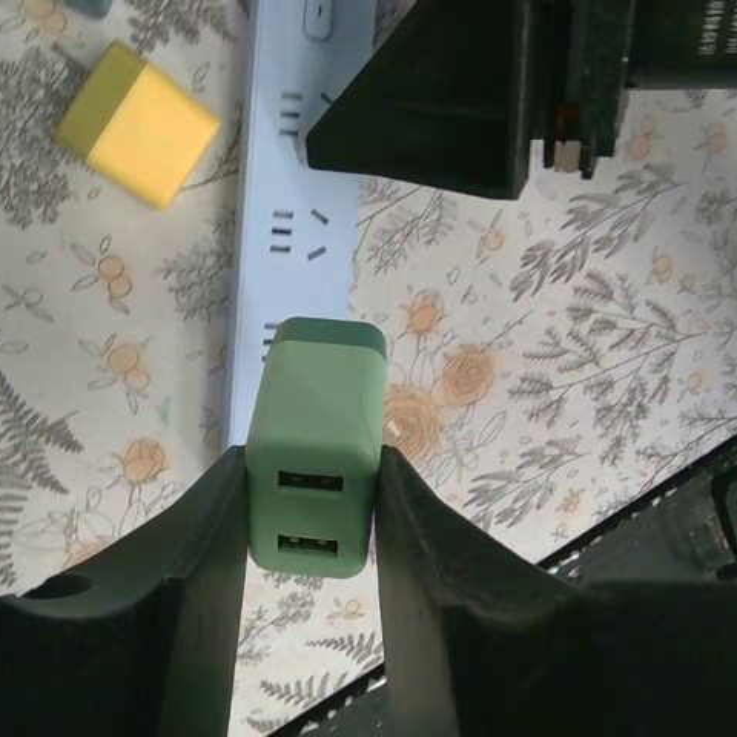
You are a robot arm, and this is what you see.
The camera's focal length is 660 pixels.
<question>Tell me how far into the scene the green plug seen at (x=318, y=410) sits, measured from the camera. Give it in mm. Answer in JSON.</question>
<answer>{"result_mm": 129}</answer>
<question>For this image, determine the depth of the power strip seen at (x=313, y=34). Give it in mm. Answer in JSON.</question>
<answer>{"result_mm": 237}</answer>
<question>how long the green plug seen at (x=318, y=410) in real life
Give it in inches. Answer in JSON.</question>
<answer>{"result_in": 2}</answer>
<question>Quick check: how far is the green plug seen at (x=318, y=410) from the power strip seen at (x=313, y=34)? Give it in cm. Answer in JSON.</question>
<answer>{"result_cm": 17}</answer>
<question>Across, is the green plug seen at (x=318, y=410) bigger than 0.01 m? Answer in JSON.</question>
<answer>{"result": true}</answer>
